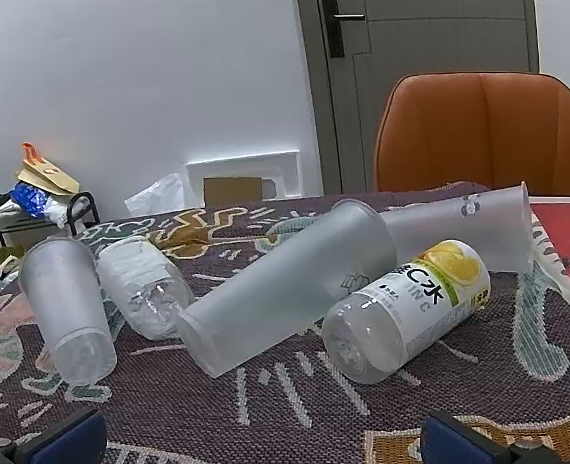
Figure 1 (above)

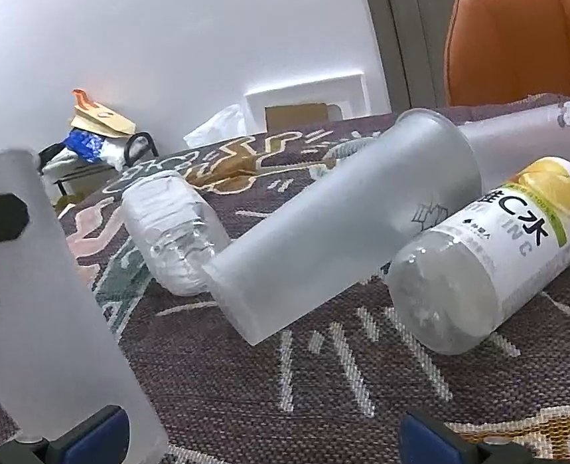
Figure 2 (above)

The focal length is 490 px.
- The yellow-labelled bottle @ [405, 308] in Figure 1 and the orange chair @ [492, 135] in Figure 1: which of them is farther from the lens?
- The orange chair
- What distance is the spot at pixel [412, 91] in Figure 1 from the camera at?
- Approx. 87.7 centimetres
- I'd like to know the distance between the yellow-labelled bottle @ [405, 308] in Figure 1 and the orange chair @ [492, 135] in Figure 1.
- Approx. 69.2 centimetres
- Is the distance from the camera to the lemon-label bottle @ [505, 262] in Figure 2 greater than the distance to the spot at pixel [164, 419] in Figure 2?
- No
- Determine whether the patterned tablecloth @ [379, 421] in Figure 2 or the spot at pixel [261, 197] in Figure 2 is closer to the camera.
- The patterned tablecloth @ [379, 421] in Figure 2
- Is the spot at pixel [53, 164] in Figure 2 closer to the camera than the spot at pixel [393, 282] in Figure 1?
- No
